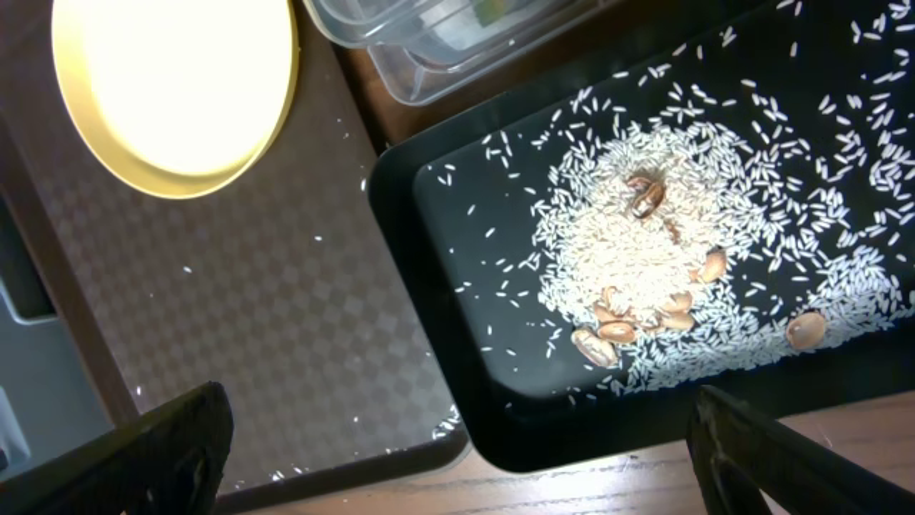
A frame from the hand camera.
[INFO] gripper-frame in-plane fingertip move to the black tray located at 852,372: 0.19 meters right, 0.07 meters down
